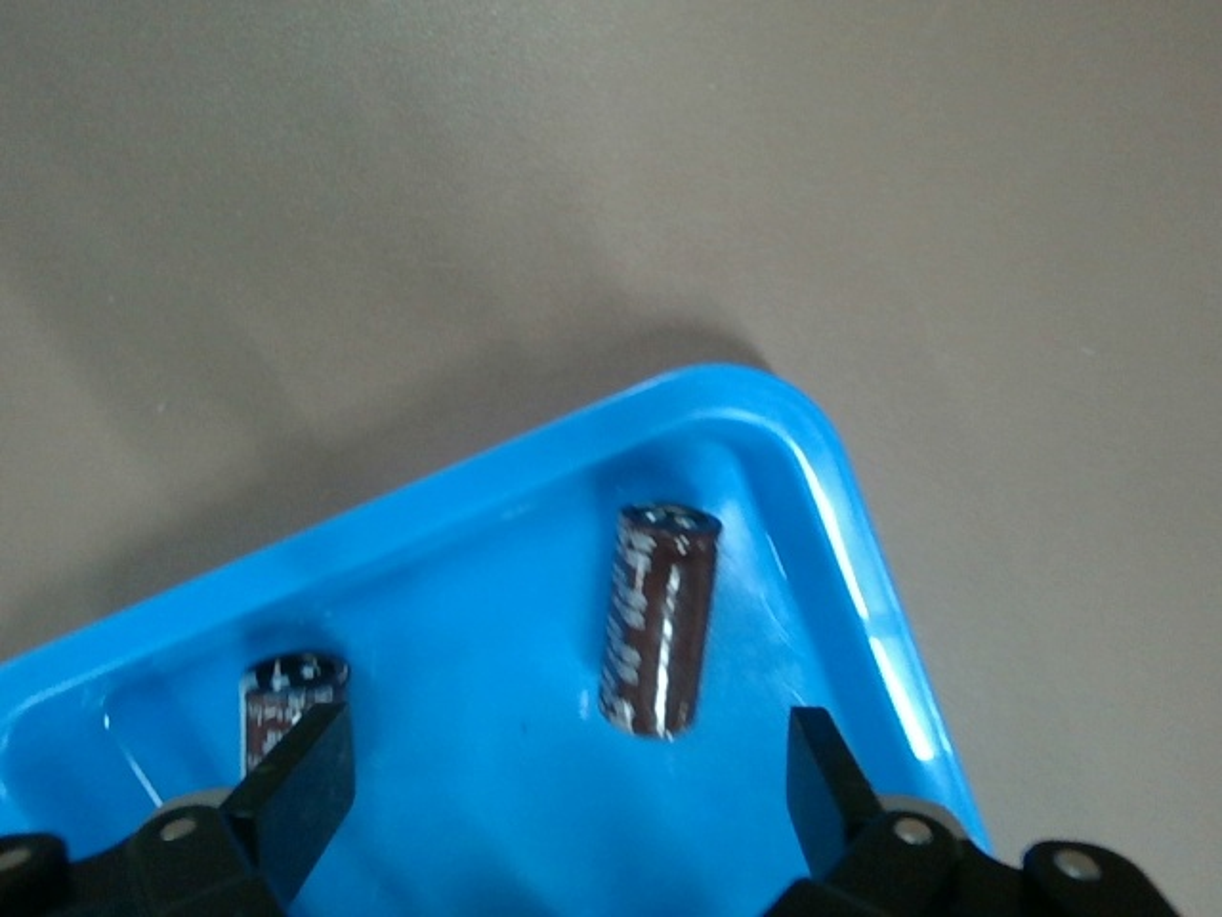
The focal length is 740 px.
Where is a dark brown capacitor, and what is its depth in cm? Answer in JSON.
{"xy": [659, 616], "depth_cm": 19.4}
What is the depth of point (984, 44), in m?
0.199
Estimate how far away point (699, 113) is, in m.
0.201
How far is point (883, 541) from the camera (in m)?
0.228
